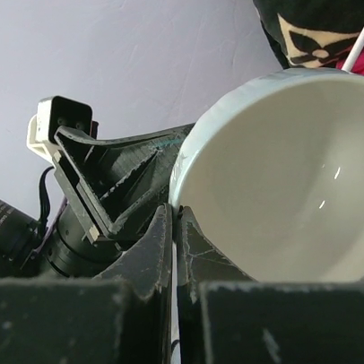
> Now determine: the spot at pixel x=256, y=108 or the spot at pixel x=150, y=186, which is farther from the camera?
spot at pixel x=150, y=186
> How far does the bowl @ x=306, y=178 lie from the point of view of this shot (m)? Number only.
0.172
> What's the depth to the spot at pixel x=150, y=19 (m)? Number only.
0.590
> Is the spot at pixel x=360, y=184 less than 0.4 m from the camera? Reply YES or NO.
YES
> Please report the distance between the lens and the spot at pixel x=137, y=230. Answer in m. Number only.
0.218
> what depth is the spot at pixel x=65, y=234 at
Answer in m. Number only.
0.260
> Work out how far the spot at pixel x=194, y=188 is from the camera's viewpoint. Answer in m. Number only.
0.150
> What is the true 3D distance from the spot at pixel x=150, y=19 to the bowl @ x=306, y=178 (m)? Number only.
0.513
